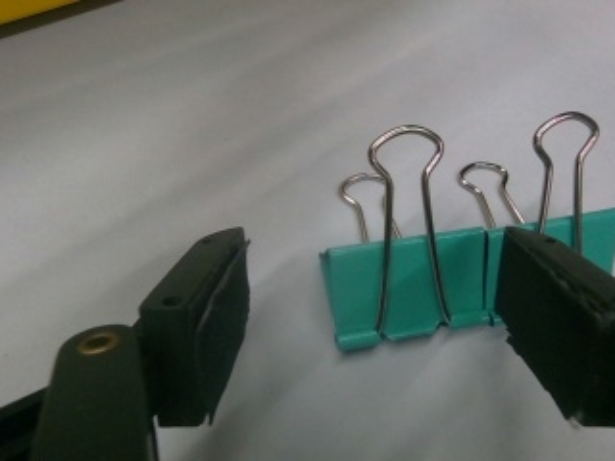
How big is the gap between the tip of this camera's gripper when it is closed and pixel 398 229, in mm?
21

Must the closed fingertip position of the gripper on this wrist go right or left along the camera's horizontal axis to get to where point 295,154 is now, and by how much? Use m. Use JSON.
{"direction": "left", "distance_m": 0.021}

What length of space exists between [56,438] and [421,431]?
8.2cm

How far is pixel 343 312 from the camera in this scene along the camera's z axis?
10.6 cm

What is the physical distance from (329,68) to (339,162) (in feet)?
0.15

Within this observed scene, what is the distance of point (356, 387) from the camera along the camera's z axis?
106 millimetres

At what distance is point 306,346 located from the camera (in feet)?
0.36

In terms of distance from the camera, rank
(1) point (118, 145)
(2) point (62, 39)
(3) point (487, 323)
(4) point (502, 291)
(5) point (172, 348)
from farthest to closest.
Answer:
(2) point (62, 39) > (1) point (118, 145) > (3) point (487, 323) > (4) point (502, 291) > (5) point (172, 348)

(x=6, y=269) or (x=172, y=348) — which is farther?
(x=6, y=269)

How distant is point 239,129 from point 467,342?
100 mm

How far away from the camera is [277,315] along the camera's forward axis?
114 millimetres

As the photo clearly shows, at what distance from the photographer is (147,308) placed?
2.58 inches

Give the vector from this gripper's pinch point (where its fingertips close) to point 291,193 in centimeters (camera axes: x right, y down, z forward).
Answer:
(-2.2, -1.8, 2.1)

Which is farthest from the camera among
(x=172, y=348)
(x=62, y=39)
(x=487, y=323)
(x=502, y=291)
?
(x=62, y=39)

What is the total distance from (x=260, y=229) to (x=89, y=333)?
0.07 metres

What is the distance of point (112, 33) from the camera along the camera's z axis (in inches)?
6.50

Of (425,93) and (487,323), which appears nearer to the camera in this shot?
(487,323)

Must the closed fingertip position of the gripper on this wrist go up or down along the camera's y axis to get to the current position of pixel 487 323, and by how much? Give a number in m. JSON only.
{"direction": "down", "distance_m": 0.020}

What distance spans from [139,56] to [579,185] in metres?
0.16

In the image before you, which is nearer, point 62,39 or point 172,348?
point 172,348

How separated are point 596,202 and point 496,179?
35 mm

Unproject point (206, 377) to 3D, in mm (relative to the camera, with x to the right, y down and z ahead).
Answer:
(-17, 24, 70)

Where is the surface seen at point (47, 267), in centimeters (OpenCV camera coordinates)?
(-7.1, 1.0, 11.7)

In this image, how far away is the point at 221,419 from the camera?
0.10 meters

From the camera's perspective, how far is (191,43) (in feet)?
0.54

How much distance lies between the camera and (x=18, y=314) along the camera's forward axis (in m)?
0.11

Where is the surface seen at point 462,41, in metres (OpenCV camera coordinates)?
(0.067, -0.082, 0.175)
